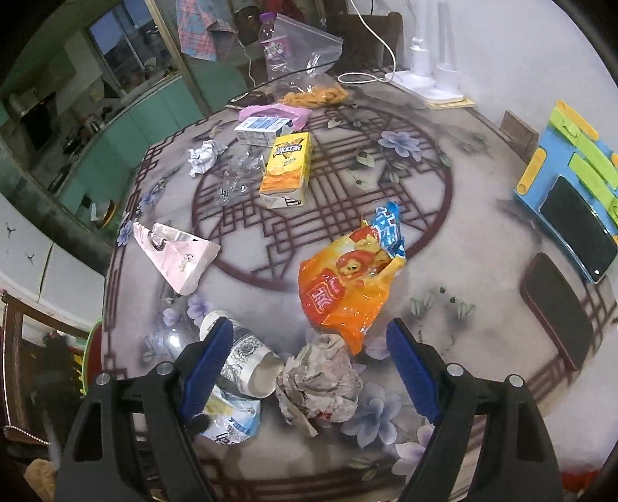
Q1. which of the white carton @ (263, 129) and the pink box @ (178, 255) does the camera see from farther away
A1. The white carton lies farther out.

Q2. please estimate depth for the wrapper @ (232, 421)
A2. Roughly 19.4cm.

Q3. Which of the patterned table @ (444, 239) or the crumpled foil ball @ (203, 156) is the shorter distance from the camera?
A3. The patterned table, by the look of it.

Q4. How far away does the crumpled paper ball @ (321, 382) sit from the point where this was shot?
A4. About 16.5cm.

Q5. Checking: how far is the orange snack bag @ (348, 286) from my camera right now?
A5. Roughly 20.9cm from the viewpoint.

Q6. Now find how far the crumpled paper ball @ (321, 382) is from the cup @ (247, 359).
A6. It comes to 7.0cm.

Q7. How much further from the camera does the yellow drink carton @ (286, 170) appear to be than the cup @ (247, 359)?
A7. 11.5cm, approximately.

